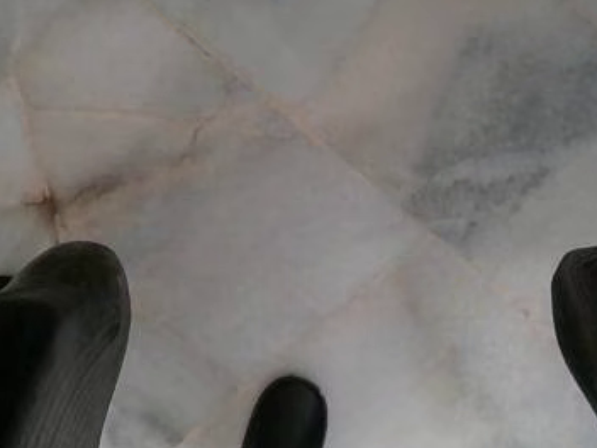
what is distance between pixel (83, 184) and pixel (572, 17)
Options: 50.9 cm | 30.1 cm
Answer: 50.9 cm
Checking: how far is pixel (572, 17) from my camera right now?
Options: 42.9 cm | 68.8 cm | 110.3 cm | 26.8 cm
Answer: 68.8 cm
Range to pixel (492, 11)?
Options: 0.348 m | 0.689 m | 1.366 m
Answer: 0.689 m
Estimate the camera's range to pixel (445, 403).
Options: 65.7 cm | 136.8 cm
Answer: 65.7 cm
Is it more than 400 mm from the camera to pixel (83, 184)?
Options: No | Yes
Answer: Yes
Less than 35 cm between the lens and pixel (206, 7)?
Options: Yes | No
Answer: No
